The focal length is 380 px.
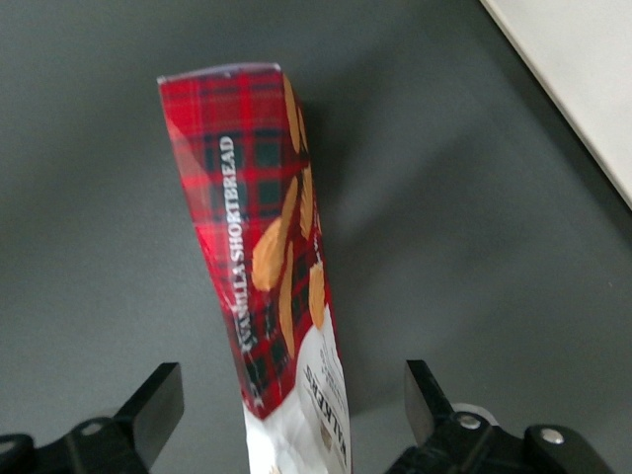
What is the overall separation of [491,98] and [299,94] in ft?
0.368

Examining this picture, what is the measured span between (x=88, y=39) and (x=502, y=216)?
0.865ft

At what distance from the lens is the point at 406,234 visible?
0.238 m

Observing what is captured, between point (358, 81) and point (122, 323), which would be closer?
point (358, 81)

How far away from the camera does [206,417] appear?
0.261 metres

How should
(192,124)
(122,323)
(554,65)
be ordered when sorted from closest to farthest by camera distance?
(192,124), (554,65), (122,323)

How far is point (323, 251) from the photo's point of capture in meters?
0.236

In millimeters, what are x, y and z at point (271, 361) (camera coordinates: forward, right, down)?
(138, -17, 43)

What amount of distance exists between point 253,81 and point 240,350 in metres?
0.089

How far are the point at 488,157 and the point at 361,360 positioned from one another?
0.151m

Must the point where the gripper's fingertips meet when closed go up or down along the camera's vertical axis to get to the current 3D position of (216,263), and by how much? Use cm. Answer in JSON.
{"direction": "up", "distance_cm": 4.5}

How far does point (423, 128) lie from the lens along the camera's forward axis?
0.741 ft

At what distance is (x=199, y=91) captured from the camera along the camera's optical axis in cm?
12.0

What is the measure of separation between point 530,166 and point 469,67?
70mm

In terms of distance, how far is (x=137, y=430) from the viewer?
11.3 centimetres

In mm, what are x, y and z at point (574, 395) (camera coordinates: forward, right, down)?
(262, 176, 106)

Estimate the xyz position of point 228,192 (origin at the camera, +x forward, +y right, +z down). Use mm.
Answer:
(123, -29, -16)

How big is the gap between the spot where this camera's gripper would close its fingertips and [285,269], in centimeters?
4.2

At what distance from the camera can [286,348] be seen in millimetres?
150

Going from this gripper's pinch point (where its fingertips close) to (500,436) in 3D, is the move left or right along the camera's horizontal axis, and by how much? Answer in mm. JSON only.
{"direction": "right", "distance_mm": 61}

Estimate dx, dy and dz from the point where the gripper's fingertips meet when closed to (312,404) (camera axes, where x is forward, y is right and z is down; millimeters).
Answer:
(0, 9, 17)

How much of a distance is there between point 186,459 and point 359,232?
0.658 ft

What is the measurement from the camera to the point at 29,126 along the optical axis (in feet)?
0.730

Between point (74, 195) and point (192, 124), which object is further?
point (74, 195)

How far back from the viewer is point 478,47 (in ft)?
0.714

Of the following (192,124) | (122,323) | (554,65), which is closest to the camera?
(192,124)

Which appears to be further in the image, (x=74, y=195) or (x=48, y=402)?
(x=48, y=402)
